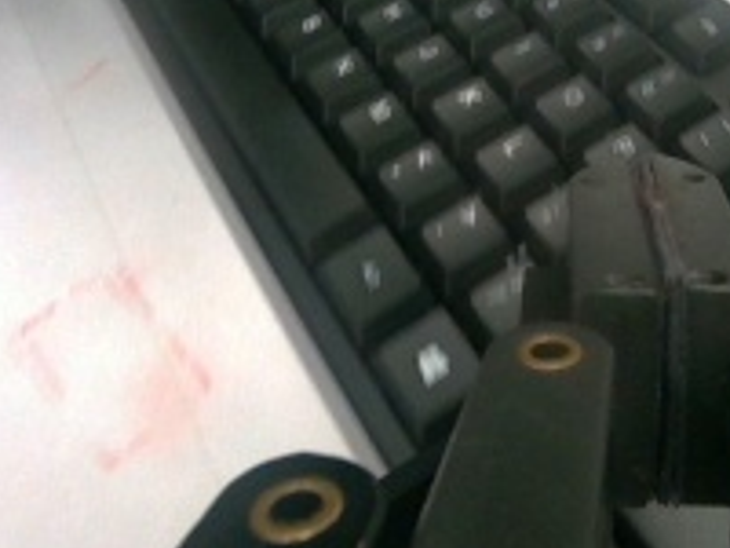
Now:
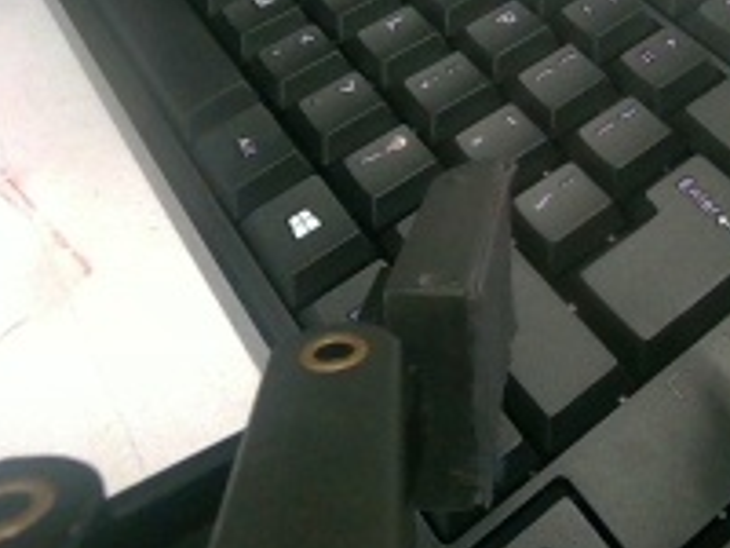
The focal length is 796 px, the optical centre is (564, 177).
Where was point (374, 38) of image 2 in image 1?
[492, 161]
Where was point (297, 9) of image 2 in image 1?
[413, 124]
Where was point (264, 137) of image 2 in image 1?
[388, 265]
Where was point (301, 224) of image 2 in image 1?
[429, 368]
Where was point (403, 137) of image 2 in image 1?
[525, 268]
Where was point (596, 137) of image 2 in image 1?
hidden
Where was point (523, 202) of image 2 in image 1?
hidden
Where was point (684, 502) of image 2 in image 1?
out of view
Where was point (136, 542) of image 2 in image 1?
on the gripper
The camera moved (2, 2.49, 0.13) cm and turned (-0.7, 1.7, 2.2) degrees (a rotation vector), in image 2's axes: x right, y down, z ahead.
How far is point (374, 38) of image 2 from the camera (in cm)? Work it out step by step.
In image 1: (492, 161)
Lens distortion: small
With the camera's turn undone = (492, 161) rotated by (0.7, -1.7, -2.2) degrees = (467, 154)
Disparity in y = 154 − 38 = 116 px
Pixels from centre = 154 − 177 = -23 px
Depth = (focal length × move down − pixels from centre × move ahead) ÷ disparity = (796 × 2.49 − (-23) × 0.13) ÷ 116 = (1982.04 − (-2.99)) ÷ 116 = 1985.03 ÷ 116 = 17.1 cm
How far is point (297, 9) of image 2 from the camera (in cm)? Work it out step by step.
In image 1: (413, 124)
Lens distortion: small
With the camera's turn undone = (413, 124) rotated by (0.7, -1.7, -2.2) degrees = (386, 120)
Disparity in y = 120 − 9 = 111 px
Pixels from centre = 120 − 177 = -57 px
Depth = (focal length × move down − pixels from centre × move ahead) ÷ disparity = (796 × 2.49 − (-57) × 0.13) ÷ 111 = (1982.04 − (-7.41)) ÷ 111 = 1989.45 ÷ 111 = 17.9 cm
